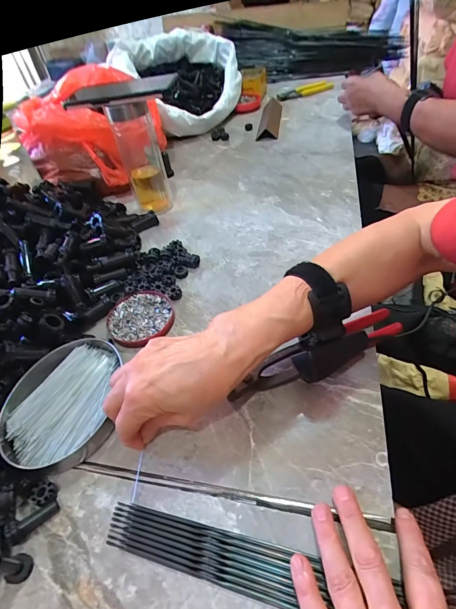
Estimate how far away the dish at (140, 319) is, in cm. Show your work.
Edge pixels: (106, 319), (174, 319)
Real size ≈ 8.5 cm
Size in the image = 174 - 106 = 68 px
Focal length ≈ 340 px
Distance from the camera = focal length * real size / size in the image = 340 * 8.5 / 68 = 42.5 cm
